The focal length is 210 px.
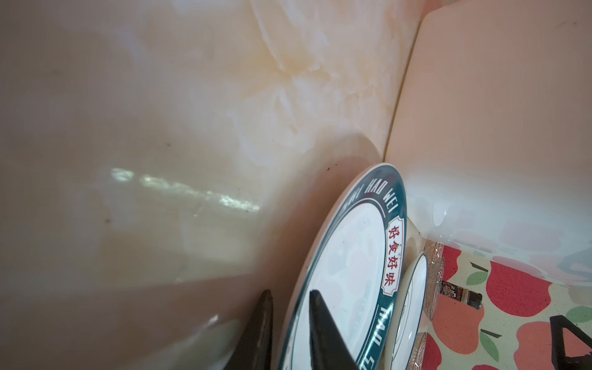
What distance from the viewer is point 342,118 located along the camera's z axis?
12.7 centimetres

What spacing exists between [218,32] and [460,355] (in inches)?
38.97

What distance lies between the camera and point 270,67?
0.083 meters

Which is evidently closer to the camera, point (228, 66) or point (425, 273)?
point (228, 66)

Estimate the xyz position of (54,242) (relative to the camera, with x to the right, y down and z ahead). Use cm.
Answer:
(-5.3, 1.3, 4.6)

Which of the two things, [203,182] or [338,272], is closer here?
[203,182]

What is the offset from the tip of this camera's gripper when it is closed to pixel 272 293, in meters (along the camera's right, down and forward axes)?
(-0.009, 0.001, 0.007)

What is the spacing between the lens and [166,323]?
6.6 centimetres

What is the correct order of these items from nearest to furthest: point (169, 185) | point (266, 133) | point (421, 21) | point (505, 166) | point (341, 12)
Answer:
1. point (169, 185)
2. point (266, 133)
3. point (341, 12)
4. point (505, 166)
5. point (421, 21)

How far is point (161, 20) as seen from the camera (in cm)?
5.5

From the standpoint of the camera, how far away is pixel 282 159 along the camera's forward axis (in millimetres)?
94

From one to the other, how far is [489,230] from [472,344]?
76.2cm

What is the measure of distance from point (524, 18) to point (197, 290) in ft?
0.830

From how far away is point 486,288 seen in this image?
65.6cm

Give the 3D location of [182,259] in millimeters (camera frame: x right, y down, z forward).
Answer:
(-35, 24, 67)

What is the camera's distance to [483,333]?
0.638 meters

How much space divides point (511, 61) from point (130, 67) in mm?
221

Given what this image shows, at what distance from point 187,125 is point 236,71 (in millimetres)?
25

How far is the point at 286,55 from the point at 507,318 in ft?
3.072

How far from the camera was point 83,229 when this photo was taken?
49mm

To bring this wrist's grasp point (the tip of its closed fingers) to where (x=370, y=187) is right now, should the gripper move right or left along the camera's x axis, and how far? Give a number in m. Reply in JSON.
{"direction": "right", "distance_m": 0.050}

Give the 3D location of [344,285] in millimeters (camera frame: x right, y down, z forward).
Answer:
(37, 68, 145)

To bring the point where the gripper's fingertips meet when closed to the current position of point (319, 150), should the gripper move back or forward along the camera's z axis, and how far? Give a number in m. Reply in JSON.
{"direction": "forward", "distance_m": 0.020}

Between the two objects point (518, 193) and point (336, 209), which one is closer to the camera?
point (336, 209)

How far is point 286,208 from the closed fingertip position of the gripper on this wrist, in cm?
3.9

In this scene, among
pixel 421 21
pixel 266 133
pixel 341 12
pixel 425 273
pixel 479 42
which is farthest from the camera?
pixel 425 273

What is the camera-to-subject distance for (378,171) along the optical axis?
0.410ft
